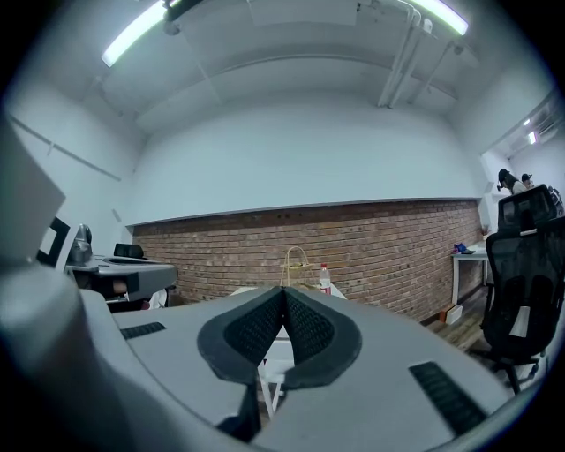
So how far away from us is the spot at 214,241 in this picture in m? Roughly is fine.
1.2
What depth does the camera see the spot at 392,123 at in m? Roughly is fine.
1.1
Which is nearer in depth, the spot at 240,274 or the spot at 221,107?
spot at 240,274
